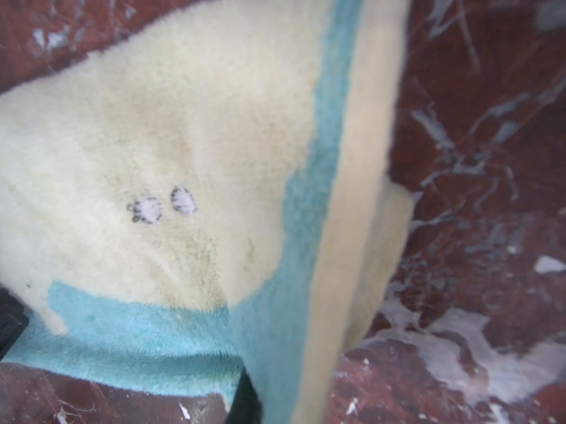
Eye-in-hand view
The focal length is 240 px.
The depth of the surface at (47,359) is 12.4 cm.
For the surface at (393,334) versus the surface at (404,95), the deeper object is the surface at (393,334).
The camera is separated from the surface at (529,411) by 8.6 cm.
